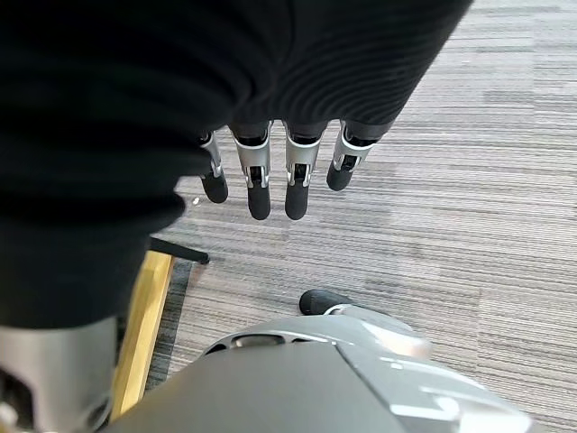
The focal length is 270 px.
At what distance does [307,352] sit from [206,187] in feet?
0.294

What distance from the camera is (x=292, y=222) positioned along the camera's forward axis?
1.916 feet

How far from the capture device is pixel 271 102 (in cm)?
6.4

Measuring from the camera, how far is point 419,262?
0.504m

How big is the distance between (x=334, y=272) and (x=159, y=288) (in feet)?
1.117

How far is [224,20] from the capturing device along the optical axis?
39 millimetres

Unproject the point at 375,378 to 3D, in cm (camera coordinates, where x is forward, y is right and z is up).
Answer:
(7.7, 2.7, -4.3)

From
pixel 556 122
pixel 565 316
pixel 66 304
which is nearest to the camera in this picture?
pixel 66 304

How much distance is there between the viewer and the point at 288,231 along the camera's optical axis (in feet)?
1.910

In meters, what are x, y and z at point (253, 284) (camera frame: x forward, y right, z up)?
(0.576, -0.057, -0.124)

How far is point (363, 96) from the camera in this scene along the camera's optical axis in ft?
0.220

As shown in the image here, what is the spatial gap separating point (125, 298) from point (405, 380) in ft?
0.307

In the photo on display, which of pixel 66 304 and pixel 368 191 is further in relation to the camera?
pixel 368 191

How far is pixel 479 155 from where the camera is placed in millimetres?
518

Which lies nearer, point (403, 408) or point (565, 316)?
point (403, 408)

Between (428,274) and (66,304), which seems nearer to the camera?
(66,304)

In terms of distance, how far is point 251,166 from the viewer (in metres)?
0.127

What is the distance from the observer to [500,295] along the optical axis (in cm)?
45.9

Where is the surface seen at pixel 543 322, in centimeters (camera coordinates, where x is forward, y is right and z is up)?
(43.5, 42.7, -15.7)

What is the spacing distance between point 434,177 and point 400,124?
0.434 ft

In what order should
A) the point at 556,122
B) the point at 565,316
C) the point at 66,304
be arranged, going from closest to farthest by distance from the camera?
the point at 66,304
the point at 565,316
the point at 556,122

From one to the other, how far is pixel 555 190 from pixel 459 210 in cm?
15.9

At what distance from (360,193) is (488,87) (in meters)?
0.327
